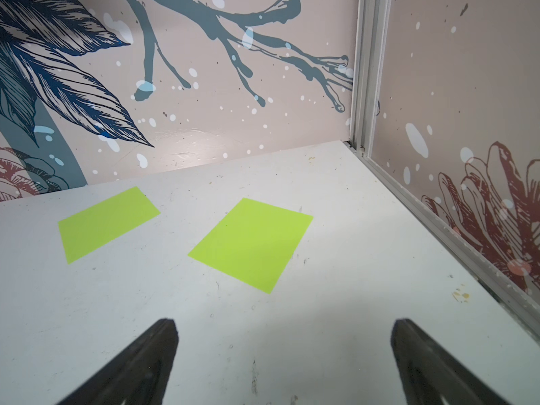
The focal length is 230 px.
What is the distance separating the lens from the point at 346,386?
0.17 m

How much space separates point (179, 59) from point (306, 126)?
27.0 cm

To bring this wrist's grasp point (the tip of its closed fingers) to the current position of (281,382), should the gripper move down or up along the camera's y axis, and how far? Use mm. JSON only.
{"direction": "down", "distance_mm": 77}

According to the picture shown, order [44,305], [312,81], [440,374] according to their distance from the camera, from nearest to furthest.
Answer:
[440,374], [44,305], [312,81]

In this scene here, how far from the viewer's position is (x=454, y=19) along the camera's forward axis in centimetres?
25.7

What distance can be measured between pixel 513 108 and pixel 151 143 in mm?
545

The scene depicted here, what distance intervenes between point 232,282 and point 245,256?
35 mm

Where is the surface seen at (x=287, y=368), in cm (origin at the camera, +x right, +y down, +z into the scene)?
(1.4, 12.1, 17.9)

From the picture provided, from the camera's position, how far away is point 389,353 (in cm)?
17.6

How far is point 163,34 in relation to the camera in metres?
0.39

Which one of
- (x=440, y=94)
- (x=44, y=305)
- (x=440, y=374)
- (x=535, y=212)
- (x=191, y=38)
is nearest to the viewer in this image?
(x=440, y=374)

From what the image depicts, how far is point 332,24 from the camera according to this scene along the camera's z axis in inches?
16.34

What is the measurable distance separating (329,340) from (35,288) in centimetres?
33.1

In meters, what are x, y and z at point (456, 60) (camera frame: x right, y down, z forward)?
(0.229, -0.163, 0.264)

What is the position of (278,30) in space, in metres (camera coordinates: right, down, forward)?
(0.016, -0.292, 0.410)

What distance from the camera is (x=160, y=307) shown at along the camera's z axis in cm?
23.6

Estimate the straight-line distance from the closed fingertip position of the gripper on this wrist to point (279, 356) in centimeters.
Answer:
11.3

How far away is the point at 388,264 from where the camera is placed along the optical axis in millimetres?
236

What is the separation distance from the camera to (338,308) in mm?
209

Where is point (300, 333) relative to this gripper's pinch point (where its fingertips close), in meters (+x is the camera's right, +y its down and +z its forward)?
(0.021, 0.056, 0.102)

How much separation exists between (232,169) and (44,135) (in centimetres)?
34.0

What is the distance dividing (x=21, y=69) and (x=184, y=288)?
436 mm

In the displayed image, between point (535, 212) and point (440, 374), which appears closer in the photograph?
point (440, 374)

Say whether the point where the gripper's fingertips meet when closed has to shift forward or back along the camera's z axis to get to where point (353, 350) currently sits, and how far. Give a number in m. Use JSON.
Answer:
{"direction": "forward", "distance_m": 0.086}

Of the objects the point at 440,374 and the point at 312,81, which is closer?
the point at 440,374

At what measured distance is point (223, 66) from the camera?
426mm

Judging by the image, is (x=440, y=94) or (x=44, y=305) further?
(x=440, y=94)
